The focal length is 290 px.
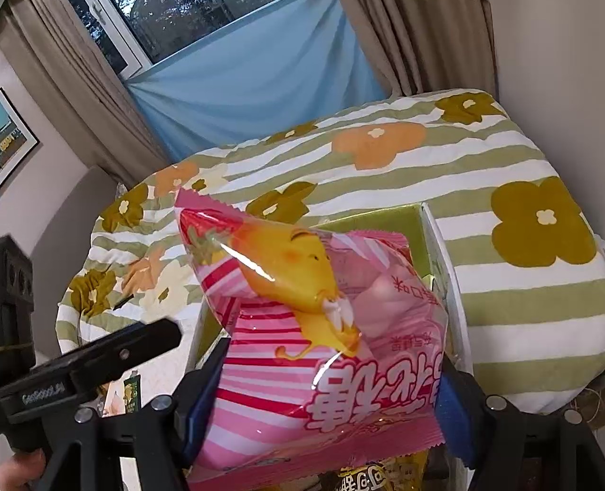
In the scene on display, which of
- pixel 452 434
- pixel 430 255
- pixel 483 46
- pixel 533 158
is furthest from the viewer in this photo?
pixel 483 46

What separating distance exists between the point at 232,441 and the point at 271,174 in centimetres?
98.1

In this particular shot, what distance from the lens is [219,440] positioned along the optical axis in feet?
0.228

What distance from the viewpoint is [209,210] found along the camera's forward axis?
0.099m

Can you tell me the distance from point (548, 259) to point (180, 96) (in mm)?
1695

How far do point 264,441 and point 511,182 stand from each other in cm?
75.0

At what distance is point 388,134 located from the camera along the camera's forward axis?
86.9cm

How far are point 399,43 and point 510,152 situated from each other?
78.7 centimetres

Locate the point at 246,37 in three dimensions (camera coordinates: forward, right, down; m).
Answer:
(1.116, -0.286, -0.992)

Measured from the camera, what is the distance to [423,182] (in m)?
0.698

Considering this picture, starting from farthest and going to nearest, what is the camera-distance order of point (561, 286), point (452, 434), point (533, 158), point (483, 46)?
1. point (483, 46)
2. point (533, 158)
3. point (561, 286)
4. point (452, 434)

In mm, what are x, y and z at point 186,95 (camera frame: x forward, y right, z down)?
(1342, -636, -815)

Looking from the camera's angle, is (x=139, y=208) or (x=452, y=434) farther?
(x=139, y=208)

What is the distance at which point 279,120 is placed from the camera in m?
1.464

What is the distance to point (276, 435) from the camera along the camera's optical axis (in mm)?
69

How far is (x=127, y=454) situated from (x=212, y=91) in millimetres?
1605

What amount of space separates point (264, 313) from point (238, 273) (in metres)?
0.015

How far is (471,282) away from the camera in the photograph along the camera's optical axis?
488mm

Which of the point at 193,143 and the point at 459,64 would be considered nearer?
the point at 459,64

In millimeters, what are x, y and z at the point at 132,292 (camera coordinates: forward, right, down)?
(983, -659, 168)

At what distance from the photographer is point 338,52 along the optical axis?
1.180m

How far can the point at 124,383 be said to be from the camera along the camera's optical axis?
464 millimetres

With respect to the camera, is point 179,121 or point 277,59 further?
point 179,121
